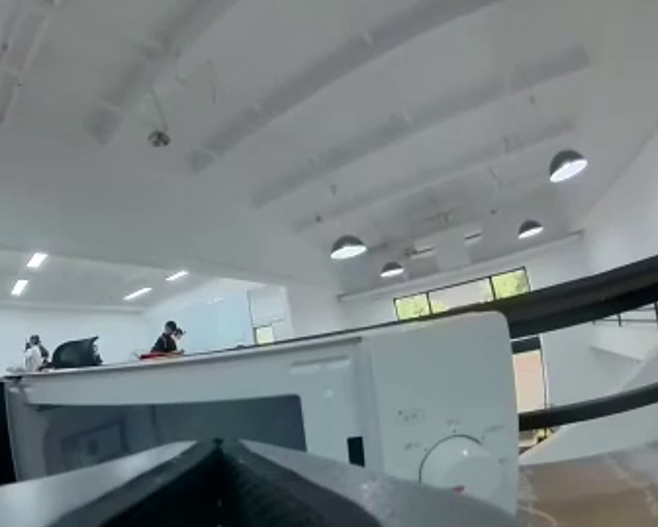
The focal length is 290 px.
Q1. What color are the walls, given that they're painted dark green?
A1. They're white, not dark green.

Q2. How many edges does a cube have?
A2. A cube has twelve edges.

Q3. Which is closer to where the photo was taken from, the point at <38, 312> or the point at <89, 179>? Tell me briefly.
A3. The point at <89, 179> is closest.

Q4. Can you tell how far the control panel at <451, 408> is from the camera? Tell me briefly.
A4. 0.16m.

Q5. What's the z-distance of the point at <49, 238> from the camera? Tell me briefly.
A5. Approximately 1.98m.

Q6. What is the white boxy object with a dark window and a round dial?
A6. It looks like a microwave oven.

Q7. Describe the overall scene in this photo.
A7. A white appliance with a dial fills the lower part of the view, with the gripper's dark, pointed tip in front of it. Behind it is a large, bright room with a high white ceiling, hanging lamps and windows. A couple of people can be seen in the distance on the left.

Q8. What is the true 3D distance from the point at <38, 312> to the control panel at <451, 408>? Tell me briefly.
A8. Approximately 7.10m.

